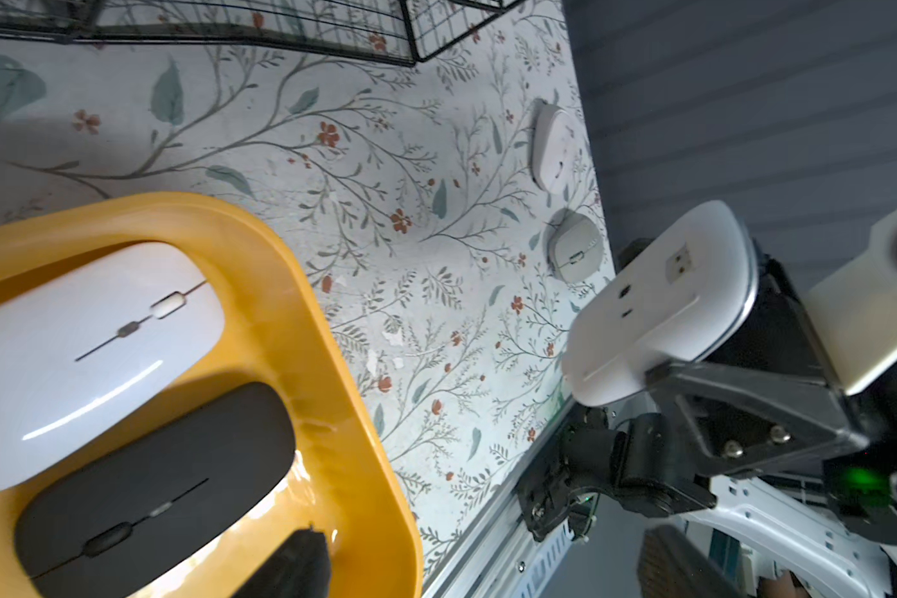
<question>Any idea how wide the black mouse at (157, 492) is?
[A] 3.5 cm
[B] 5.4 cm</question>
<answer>[B]</answer>
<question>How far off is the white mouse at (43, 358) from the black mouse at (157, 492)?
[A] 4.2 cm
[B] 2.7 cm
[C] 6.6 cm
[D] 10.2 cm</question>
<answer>[C]</answer>
